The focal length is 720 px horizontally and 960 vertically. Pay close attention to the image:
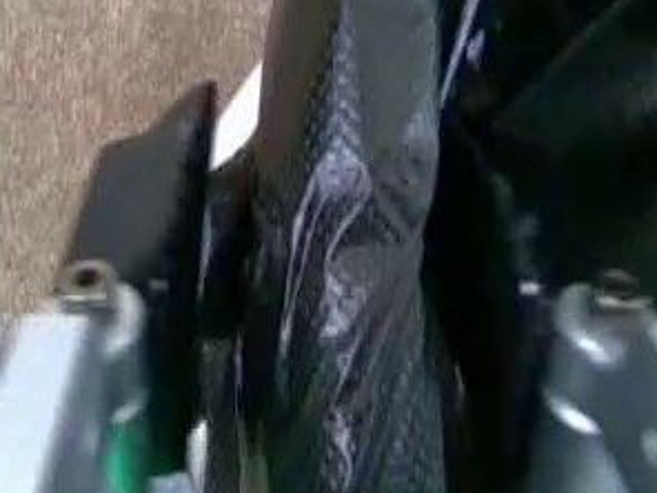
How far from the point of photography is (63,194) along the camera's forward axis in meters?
0.320

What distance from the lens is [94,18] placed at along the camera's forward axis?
33.2cm

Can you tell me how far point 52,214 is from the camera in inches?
12.48

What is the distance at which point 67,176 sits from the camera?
0.322 meters

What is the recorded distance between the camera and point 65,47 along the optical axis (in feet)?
1.064

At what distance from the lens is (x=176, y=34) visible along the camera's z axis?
351 millimetres

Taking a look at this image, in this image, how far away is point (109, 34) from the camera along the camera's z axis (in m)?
0.335

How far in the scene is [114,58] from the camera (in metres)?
0.335

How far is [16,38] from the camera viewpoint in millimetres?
314
